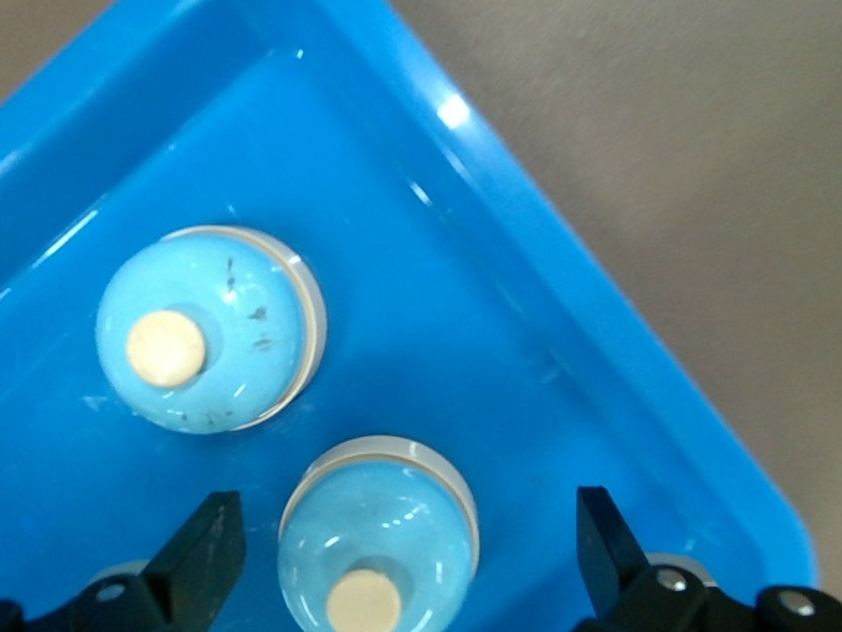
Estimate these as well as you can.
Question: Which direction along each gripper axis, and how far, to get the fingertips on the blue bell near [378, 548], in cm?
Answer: 0.8 centimeters left, 1.1 centimeters down and 0.8 centimeters back

